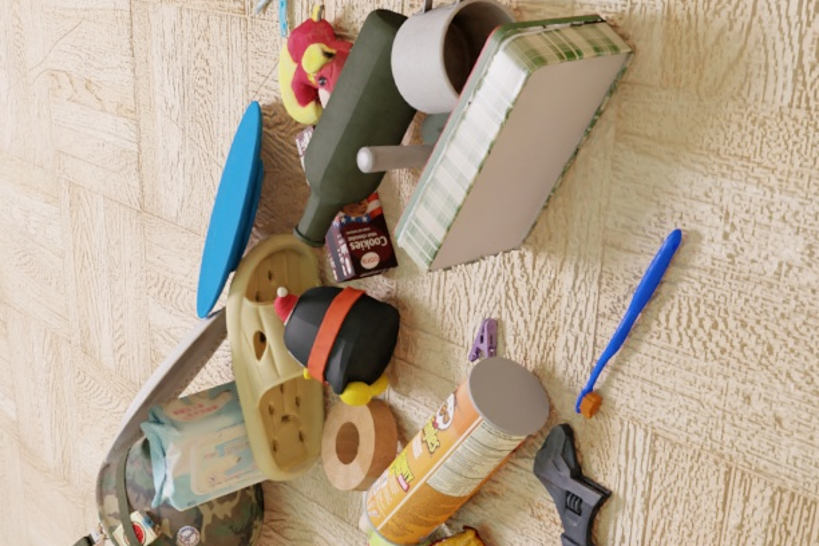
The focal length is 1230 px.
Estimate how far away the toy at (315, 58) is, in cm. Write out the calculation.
Edge pixels: (328, 21), (288, 114)
True size ~ 9.2 cm
Size in the image = sqrt((328 - 288)**2 + (114 - 21)**2) = 101 px
Distance from the camera = focal length * true size / size in the image = 1230 * 9.2 / 101 = 112.0 cm
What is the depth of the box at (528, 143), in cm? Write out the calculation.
Edge pixels: (578, 16), (436, 270)
True size ~ 21.6 cm
Size in the image = sqrt((578 - 436)**2 + (270 - 16)**2) = 291 px
Distance from the camera = focal length * true size / size in the image = 1230 * 21.6 / 291 = 91.3 cm
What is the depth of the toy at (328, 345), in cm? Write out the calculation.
Edge pixels: (277, 317), (399, 317)
True size ~ 11.5 cm
Size in the image = 399 - 277 = 122 px
Distance from the camera = focal length * true size / size in the image = 1230 * 11.5 / 122 = 115.9 cm
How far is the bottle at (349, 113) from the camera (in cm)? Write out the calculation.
Edge pixels: (406, 18), (305, 241)
True size ~ 20.9 cm
Size in the image = sqrt((406 - 305)**2 + (241 - 18)**2) = 245 px
Distance from the camera = focal length * true size / size in the image = 1230 * 20.9 / 245 = 104.9 cm
